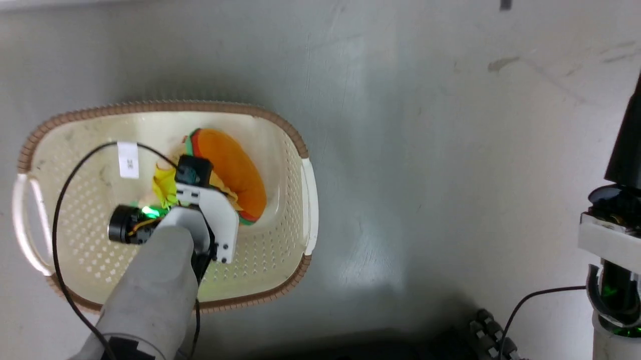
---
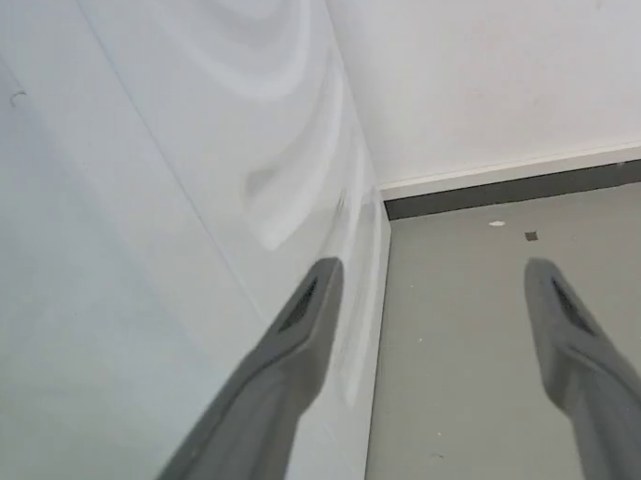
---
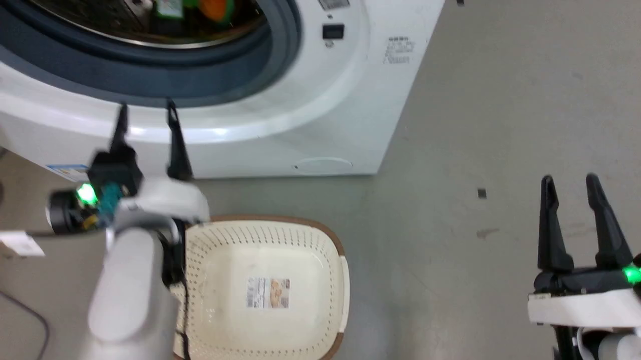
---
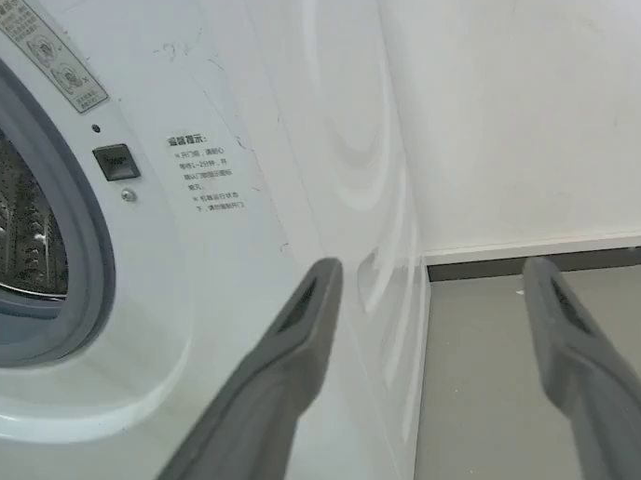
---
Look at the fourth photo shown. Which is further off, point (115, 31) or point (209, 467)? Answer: Point (115, 31)
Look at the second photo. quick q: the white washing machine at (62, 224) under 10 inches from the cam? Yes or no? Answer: Yes
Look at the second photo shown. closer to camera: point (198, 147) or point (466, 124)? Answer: Point (198, 147)
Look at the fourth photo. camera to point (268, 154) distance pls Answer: 11.1 inches
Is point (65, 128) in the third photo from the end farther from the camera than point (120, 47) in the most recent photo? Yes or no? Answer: No
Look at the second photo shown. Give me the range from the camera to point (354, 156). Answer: 23.9 inches
